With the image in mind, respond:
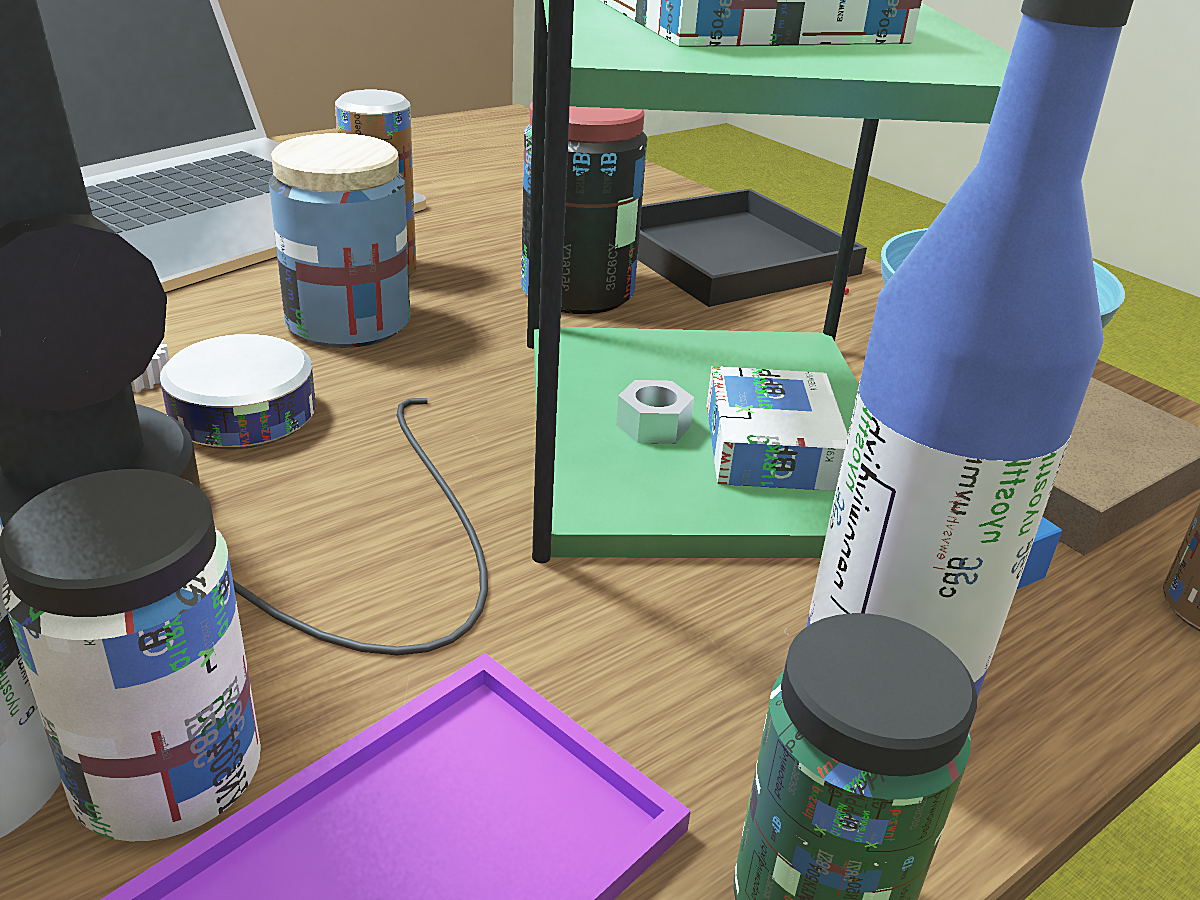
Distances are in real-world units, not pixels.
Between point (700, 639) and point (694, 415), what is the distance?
182 millimetres

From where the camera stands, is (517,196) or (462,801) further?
(517,196)

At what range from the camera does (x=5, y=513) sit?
484 millimetres

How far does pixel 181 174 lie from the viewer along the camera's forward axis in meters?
0.947

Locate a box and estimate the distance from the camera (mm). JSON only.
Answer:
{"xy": [775, 428], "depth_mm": 571}

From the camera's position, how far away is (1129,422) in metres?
0.628

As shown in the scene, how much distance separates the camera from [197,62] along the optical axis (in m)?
1.005

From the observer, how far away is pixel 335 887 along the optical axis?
0.368 meters

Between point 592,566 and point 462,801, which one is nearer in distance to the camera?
point 462,801

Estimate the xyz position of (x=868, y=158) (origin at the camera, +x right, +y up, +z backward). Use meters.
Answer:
(0.172, 0.187, -0.672)

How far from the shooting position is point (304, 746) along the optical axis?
42.4 centimetres

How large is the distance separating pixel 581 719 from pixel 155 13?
2.777 feet

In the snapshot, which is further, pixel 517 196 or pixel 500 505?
pixel 517 196

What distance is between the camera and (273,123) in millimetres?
2279

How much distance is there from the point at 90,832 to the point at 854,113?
0.402 m

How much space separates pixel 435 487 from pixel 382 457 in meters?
0.044

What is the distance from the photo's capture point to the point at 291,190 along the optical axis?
65.8 cm

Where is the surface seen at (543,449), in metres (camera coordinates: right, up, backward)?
(-0.027, 0.000, -0.494)
